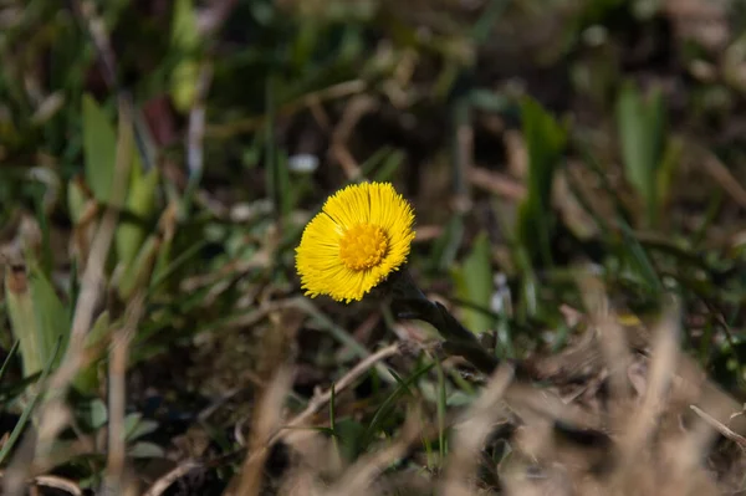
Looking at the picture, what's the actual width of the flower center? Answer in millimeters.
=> 10 millimetres
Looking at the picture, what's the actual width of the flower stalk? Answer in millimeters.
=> 4 millimetres
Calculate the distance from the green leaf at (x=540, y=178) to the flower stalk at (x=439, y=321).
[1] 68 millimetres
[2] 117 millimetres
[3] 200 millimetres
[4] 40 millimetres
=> [2] 117 millimetres
